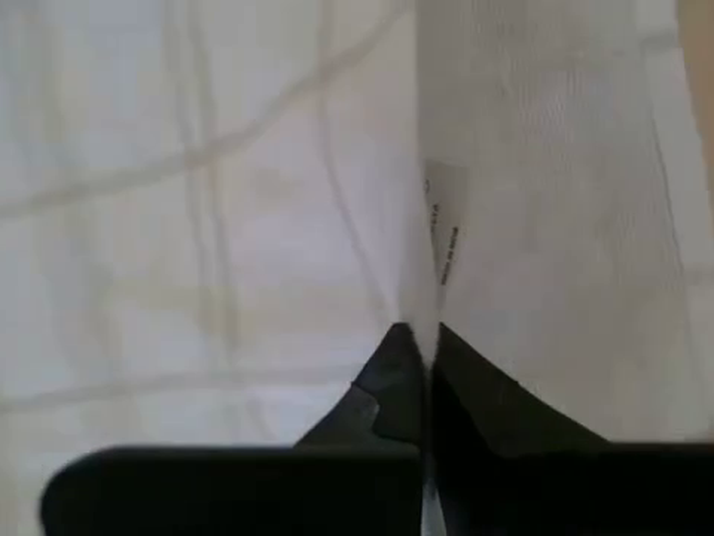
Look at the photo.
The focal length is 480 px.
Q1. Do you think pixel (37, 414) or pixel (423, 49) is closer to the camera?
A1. pixel (423, 49)

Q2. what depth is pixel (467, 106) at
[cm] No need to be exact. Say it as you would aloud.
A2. seventeen centimetres

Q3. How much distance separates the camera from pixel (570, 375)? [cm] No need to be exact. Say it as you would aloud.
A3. seventeen centimetres

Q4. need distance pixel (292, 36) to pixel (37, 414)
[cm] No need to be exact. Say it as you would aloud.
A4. nineteen centimetres

